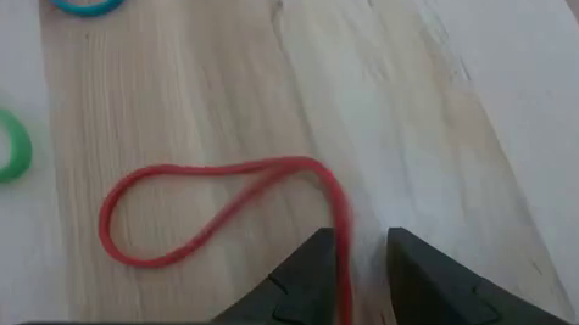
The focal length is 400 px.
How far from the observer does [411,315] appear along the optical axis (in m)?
0.08

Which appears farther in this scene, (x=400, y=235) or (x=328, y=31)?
(x=328, y=31)

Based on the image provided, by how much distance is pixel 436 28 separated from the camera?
125 millimetres

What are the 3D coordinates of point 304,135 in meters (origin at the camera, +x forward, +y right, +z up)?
(0.117, 0.005, 0.008)

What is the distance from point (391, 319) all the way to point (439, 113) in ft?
0.20

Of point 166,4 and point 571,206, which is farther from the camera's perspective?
point 166,4

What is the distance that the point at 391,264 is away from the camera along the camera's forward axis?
0.318ft

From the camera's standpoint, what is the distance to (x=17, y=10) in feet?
0.45

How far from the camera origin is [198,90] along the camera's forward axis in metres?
0.12

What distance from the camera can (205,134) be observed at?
12.0 cm

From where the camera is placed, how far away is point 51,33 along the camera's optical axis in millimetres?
134

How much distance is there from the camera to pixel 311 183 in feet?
0.37

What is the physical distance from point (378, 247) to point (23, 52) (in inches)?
4.93

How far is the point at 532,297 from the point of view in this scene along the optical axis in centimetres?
9.9

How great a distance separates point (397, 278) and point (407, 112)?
0.167 ft

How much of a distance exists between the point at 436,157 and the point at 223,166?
6.2 cm

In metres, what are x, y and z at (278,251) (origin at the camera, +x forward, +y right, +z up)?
(0.108, -0.003, -0.024)

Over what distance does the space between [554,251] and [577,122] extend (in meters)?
0.04

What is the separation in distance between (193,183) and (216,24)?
0.05 m

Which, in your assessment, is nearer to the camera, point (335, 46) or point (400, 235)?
point (400, 235)

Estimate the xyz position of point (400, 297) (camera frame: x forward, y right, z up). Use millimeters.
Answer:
(89, 26, -31)
